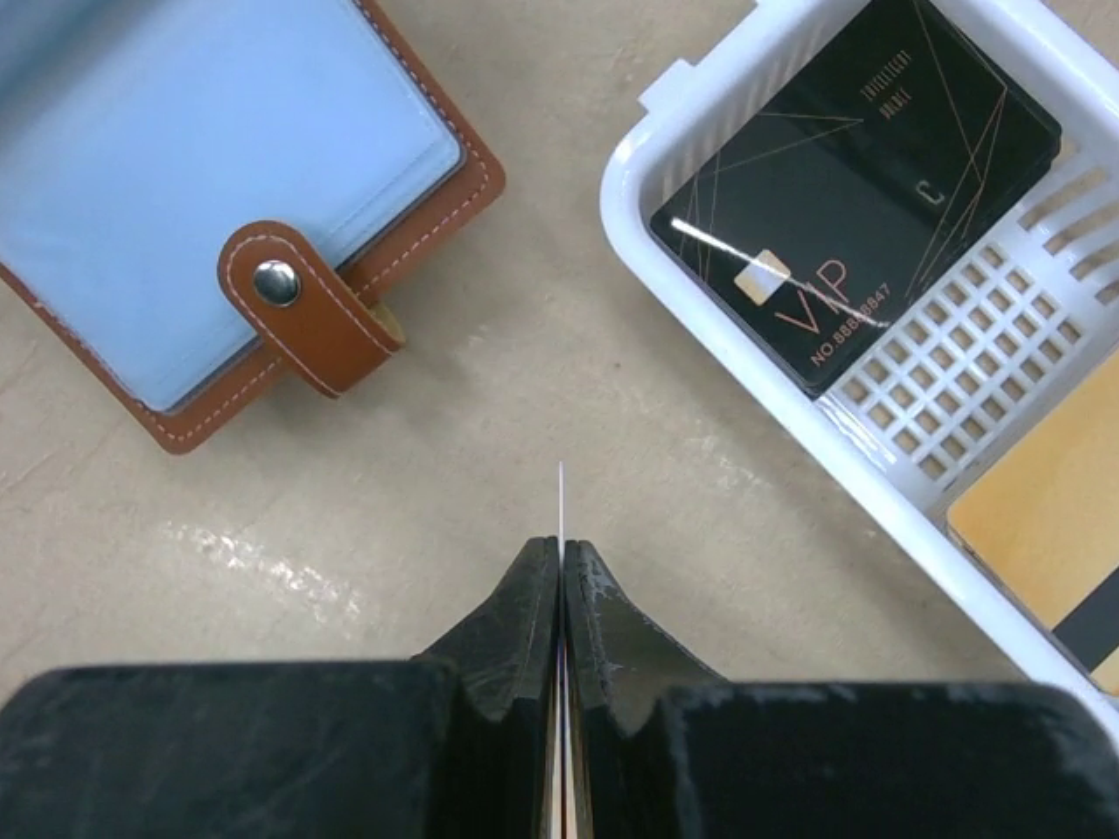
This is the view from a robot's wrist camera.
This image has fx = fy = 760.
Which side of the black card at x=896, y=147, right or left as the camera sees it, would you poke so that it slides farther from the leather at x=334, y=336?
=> left
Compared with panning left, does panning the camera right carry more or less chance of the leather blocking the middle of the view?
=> less
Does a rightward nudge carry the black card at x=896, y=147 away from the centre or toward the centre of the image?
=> away from the centre
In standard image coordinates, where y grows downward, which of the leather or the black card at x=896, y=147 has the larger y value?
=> the leather
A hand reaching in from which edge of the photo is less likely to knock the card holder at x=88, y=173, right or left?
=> right
